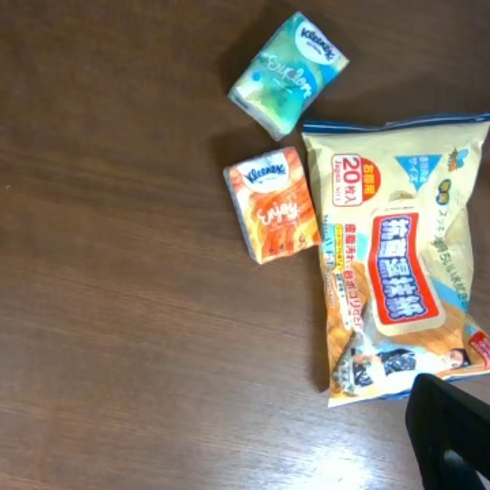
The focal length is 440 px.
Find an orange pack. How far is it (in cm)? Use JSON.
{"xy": [267, 184], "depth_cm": 31.1}
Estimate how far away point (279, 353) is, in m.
0.36
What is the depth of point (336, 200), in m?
0.32
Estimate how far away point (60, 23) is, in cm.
31.8
